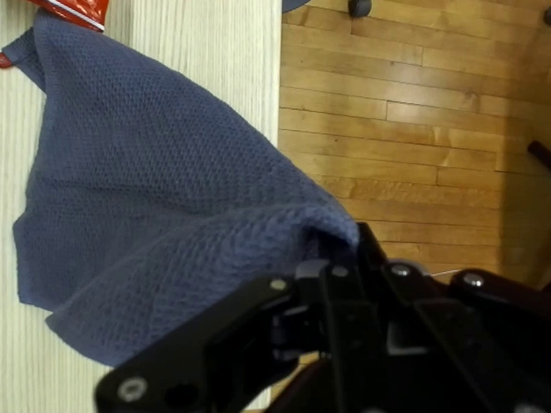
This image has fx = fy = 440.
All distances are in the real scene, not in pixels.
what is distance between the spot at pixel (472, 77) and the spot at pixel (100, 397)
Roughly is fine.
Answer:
149cm
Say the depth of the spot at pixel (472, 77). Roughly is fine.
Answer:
136cm
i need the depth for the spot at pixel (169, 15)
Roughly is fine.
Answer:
42cm
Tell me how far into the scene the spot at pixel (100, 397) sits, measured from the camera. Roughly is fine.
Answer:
8cm
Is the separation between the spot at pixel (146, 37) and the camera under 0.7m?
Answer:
yes
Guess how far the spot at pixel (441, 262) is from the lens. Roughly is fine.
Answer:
134cm
